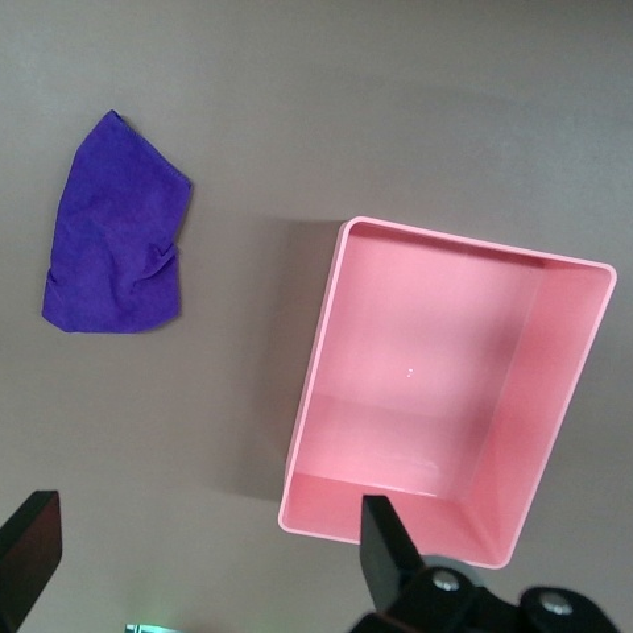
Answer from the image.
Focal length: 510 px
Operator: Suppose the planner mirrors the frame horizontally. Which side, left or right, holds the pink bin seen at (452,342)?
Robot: Left
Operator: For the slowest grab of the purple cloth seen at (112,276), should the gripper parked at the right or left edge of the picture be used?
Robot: Right
